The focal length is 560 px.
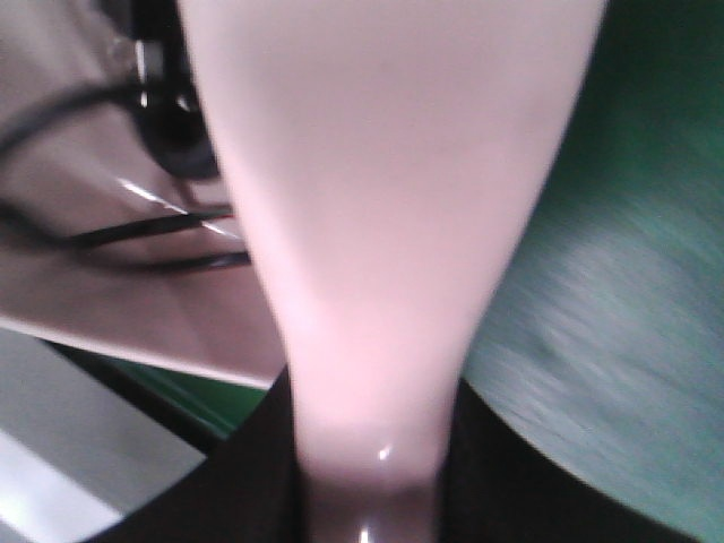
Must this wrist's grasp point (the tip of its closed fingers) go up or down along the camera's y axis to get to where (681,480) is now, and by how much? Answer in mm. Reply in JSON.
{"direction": "down", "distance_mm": 37}

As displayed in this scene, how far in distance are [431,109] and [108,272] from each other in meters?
0.152

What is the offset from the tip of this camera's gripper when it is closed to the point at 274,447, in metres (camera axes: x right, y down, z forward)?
(-0.013, -0.001, -0.037)

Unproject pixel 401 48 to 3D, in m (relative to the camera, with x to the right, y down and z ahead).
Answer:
(0.004, -0.024, 0.067)

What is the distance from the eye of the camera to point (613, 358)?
0.512ft

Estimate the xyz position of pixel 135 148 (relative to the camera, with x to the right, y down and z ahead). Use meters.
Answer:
(-0.075, -0.034, 0.185)

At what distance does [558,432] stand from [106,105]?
0.568 feet

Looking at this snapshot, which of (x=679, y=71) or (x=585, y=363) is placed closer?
(x=679, y=71)

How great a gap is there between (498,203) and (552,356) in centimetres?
9.9

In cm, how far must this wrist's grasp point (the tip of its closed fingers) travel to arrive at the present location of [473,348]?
6.7

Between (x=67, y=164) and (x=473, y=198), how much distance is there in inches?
6.31

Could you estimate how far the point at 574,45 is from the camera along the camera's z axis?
0.081 meters

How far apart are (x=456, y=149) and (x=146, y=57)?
101 millimetres

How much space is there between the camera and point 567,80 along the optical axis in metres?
0.088

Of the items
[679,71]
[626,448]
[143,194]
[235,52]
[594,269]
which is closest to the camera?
[235,52]

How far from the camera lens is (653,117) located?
12.6 centimetres

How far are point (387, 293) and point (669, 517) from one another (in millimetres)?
154

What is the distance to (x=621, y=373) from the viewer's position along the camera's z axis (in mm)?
157

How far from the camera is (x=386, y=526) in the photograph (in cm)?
8.5

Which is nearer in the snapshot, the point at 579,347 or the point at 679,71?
the point at 679,71

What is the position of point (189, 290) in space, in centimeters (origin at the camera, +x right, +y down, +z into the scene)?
(-6.0, 1.3, 19.2)

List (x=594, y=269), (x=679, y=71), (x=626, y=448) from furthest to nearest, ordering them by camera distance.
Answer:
1. (x=626, y=448)
2. (x=594, y=269)
3. (x=679, y=71)

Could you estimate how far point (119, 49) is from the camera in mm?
163

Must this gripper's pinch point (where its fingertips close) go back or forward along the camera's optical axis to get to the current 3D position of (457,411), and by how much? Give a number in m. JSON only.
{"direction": "back", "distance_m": 0.026}

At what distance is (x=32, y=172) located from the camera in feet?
0.599

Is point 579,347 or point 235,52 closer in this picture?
point 235,52

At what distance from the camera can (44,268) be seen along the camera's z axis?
6.92 inches
